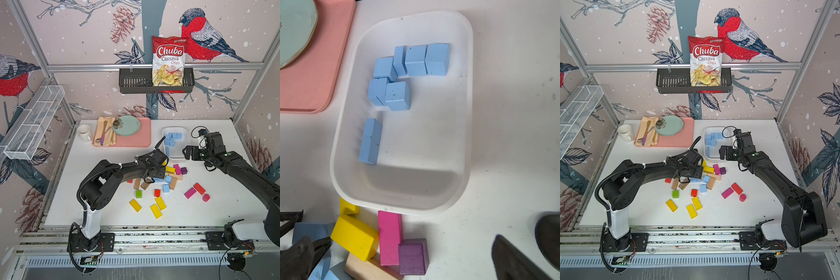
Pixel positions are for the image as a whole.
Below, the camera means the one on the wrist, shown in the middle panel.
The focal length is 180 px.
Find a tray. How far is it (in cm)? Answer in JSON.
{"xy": [425, 128], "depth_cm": 26.7}
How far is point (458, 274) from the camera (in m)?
0.209
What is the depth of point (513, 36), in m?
0.269
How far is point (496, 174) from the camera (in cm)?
22.6
